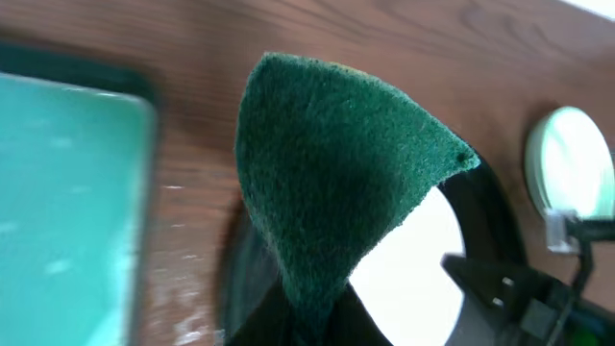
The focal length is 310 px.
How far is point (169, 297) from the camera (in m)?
0.232
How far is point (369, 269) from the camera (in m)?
0.298
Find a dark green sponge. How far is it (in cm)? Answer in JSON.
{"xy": [347, 153], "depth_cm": 8.1}
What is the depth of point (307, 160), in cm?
8.1
